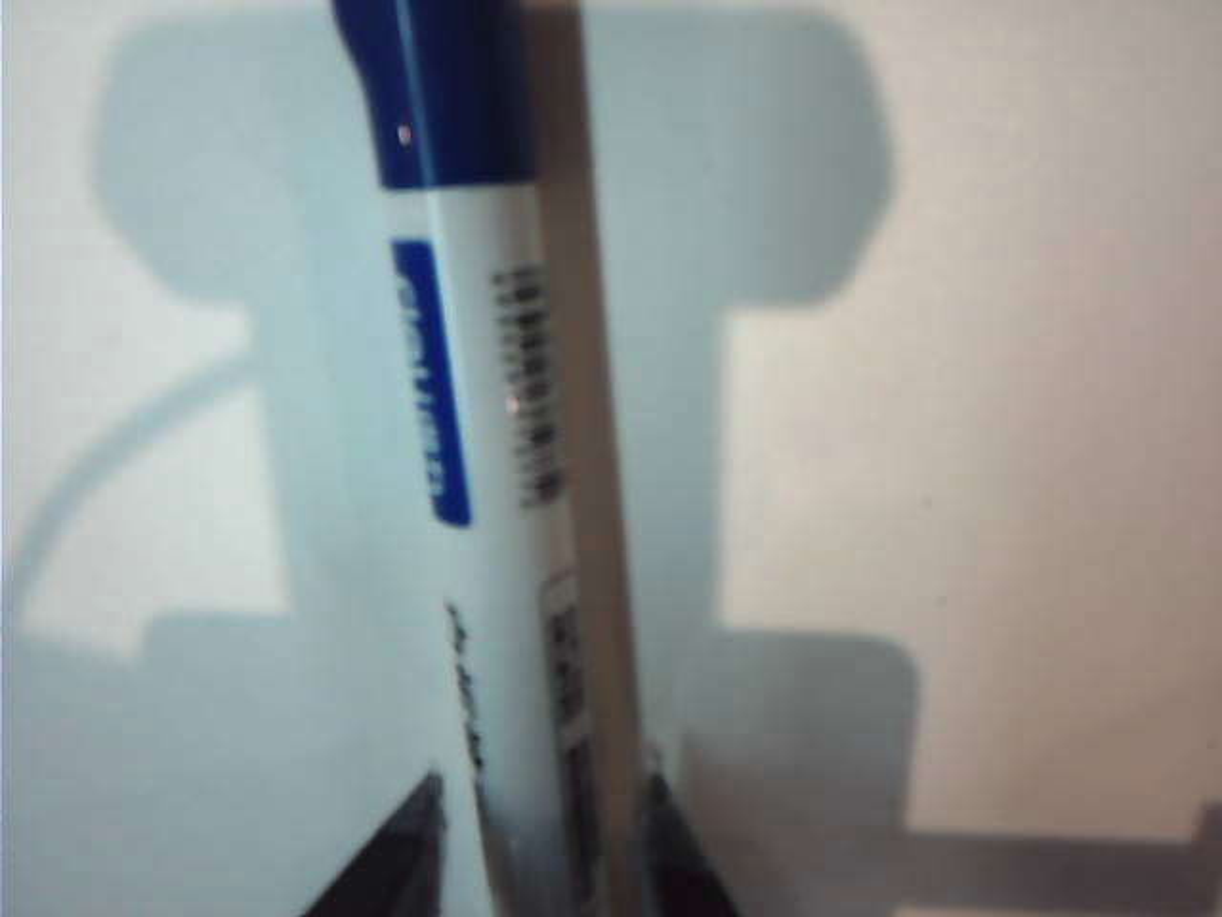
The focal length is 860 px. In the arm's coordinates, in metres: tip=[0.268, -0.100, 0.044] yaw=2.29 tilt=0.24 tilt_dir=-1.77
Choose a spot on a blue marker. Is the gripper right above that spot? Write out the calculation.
Blue marker: at (440, 62)
Spot straight below the gripper: (547, 793)
Offset right in the picture ≈ -0.010 m
Offset up in the picture ≈ 0.075 m
Picture right, in the arm's axes = (cos(yaw), sin(yaw)) = (cos(2.29), sin(2.29)) = (-0.659, 0.752)
Picture up, in the arm's axes = (-sin(yaw), cos(yaw)) = (-0.752, -0.659)
Move = offset right * picture right + offset up * picture up = -0.010 * (-0.659, 0.752) + 0.075 * (-0.752, -0.659) = (-0.050, -0.057) m
New position = tip + move = (0.268, -0.100) + (-0.050, -0.057) = (0.218, -0.157) m
Distance to move = sqrt((-0.050)^2 + (-0.057)^2) = 0.076 m
Lined up (within 0.02 m)? 0.076 >= 0.02, so no
